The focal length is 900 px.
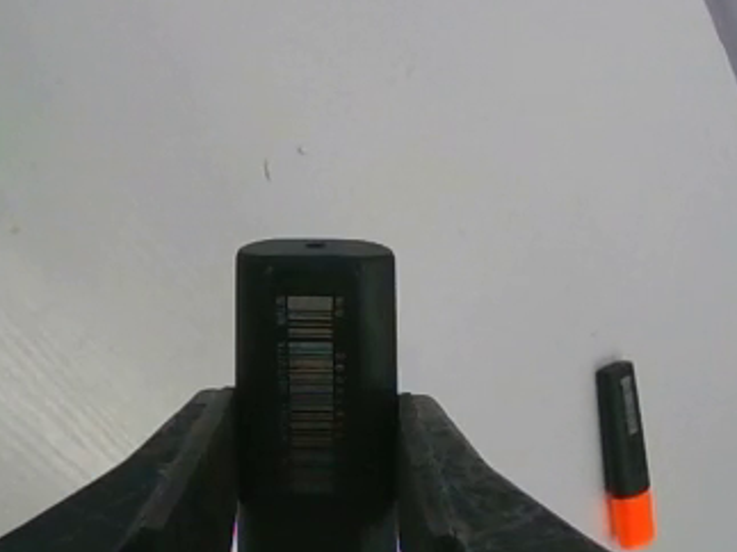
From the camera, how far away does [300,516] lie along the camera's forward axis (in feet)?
0.47

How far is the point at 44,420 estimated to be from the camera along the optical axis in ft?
0.99

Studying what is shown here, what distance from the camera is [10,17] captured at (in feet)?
0.95

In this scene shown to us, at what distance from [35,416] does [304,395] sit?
194mm

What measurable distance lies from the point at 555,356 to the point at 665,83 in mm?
169

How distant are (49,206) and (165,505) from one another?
22.7 cm

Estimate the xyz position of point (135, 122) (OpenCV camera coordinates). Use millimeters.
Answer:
(-82, -54, 316)

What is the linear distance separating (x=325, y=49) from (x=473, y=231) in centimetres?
11.2

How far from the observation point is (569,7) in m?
0.45

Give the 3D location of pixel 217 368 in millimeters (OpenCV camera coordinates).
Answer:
(-58, 36, 342)

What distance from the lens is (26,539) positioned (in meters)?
0.09

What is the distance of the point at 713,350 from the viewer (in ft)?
1.80

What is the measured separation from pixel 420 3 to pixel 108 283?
0.606ft

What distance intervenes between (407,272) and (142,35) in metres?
0.15

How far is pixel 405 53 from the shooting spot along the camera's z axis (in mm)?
390

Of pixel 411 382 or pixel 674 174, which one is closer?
pixel 411 382

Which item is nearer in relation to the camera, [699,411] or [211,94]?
[211,94]

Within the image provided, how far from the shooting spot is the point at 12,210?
29.2 centimetres

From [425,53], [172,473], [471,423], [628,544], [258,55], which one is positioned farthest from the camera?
[628,544]

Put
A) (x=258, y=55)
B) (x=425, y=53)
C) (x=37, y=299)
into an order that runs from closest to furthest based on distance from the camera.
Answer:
(x=37, y=299) → (x=258, y=55) → (x=425, y=53)

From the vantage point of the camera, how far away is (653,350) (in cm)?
51.2

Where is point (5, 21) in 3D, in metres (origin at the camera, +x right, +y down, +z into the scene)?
(-0.117, -0.082, 0.288)

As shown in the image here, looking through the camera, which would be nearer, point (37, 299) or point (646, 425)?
point (37, 299)
